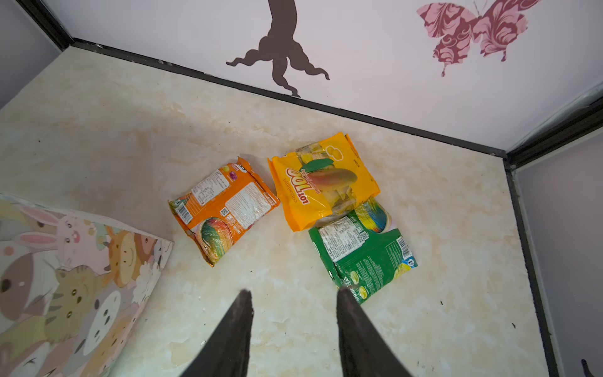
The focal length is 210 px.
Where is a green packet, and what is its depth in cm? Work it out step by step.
Pixel: (362, 258)
Endpoints: (327, 270), (399, 230)
Apparent span = √((399 − 327)² + (270 − 230)²) = 82 px
Physical span ≈ 13.9 cm
Distance = focal length × physical span ÷ apparent span = 210 × 13.9 ÷ 82 = 35.6 cm
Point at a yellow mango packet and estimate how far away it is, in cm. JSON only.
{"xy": [323, 182], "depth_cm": 36.1}
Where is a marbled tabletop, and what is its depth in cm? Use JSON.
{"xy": [130, 137], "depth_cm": 44.6}
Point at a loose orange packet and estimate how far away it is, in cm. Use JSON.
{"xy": [225, 209], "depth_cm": 36.2}
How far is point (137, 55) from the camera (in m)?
0.555
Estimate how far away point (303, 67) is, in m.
0.488
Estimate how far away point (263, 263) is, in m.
0.363
